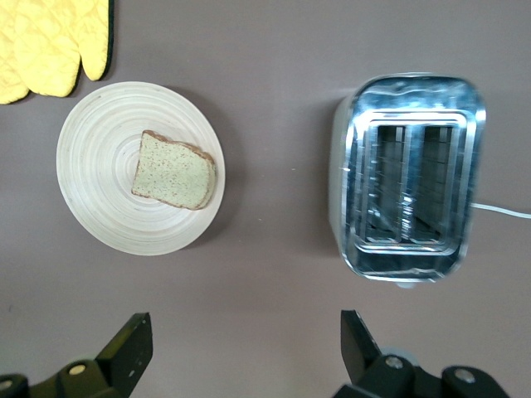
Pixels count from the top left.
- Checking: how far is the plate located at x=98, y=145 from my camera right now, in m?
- Roughly 0.567 meters.
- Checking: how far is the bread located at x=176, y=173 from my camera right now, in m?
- Roughly 0.551 meters.
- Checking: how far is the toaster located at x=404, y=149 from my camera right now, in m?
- Roughly 0.370 meters.
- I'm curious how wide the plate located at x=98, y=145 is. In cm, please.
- About 30.1 centimeters.
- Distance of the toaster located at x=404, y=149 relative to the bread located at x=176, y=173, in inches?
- I get 14.3 inches.
